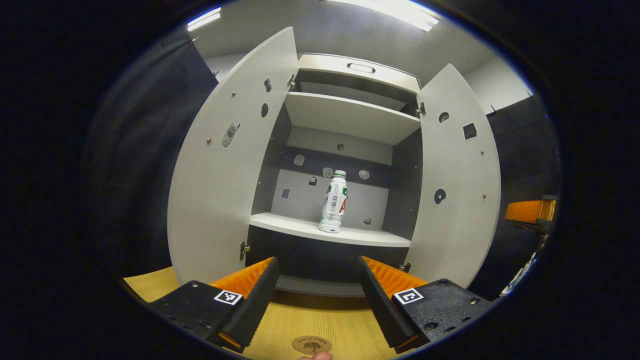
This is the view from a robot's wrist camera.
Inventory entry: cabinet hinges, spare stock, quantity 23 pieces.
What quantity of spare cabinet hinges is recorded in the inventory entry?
23 pieces

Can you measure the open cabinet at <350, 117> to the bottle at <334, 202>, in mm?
363 millimeters

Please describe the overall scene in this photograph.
A cabinet with its two pale doors standing open is seen through a round, wide-angle view, with a white and green bottle on one of its shelves. Two black and orange gripper jaws bearing square black-and-white markers reach in from the bottom, above a light wooden surface. Dark material hangs on both sides, and bright lights are visible overhead.

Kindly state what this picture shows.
The picture shows an open gripper facing a cabinet with open doors and a single bottle on a shelf inside.

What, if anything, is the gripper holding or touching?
The gripper does not appear to be holding anything.

